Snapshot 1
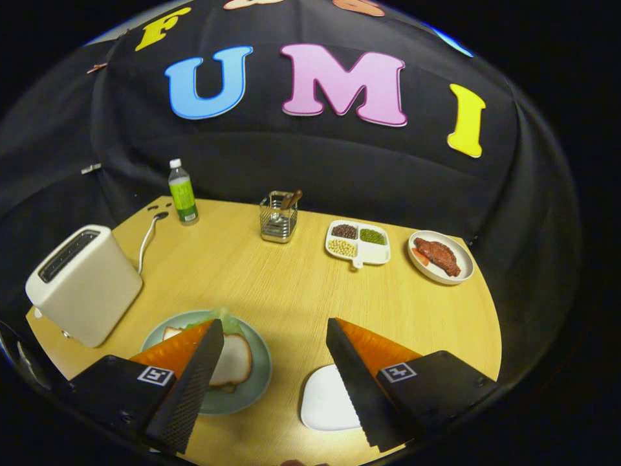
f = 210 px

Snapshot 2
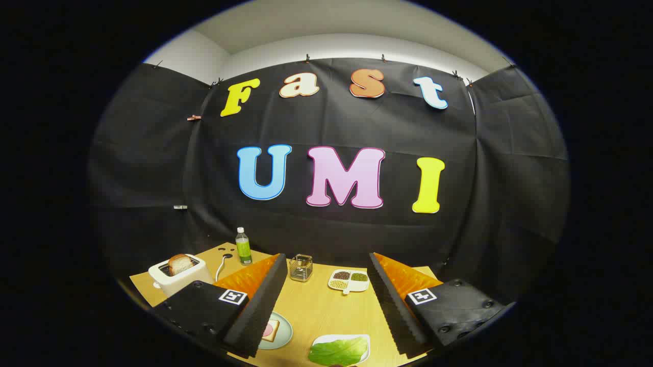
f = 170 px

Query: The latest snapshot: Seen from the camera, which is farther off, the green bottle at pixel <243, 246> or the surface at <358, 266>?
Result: The surface at <358, 266>.
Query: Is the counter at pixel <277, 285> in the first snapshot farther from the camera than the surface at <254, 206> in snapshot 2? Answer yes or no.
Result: No.
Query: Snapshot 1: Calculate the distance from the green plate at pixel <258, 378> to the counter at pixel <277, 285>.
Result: About 21.6 cm.
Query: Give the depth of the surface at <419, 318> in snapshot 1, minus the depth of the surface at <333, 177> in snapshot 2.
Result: -44.7 cm.
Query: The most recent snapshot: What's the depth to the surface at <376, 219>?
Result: About 77.4 cm.
